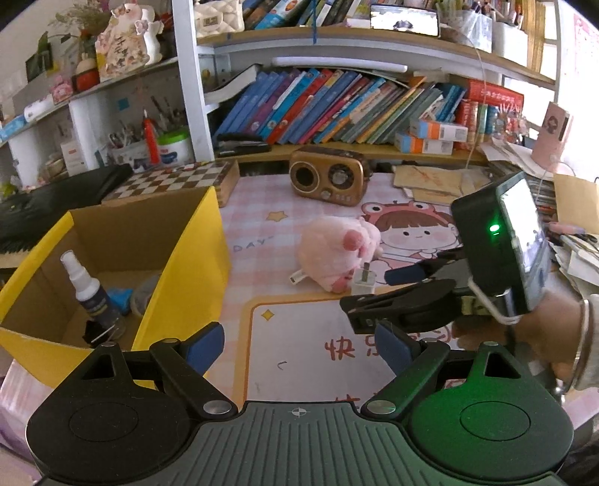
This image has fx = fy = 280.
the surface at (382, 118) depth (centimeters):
59.9
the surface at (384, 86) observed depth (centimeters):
55.9
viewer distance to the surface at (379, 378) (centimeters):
23.7
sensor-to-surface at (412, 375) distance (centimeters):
7.2
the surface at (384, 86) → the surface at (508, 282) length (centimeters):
62.1
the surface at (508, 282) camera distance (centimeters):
11.5
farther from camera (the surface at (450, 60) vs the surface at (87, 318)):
surface at (450, 60)
